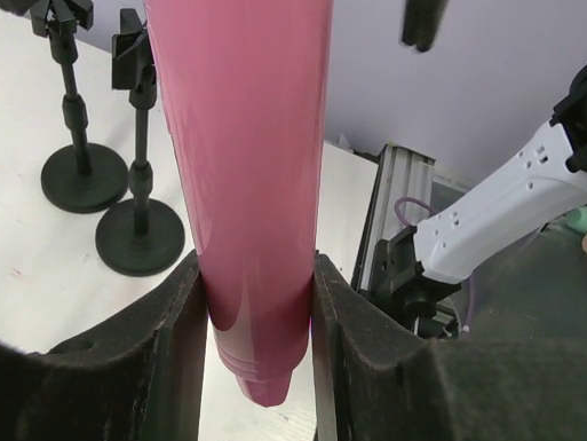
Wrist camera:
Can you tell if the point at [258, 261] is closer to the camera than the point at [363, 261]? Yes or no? yes
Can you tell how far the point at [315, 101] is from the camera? The distance from the camera to the point at [315, 101] is 3.5 inches.
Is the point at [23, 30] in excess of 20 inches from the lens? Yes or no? yes
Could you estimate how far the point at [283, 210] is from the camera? The point at [283, 210] has a depth from the camera of 4.1 inches.
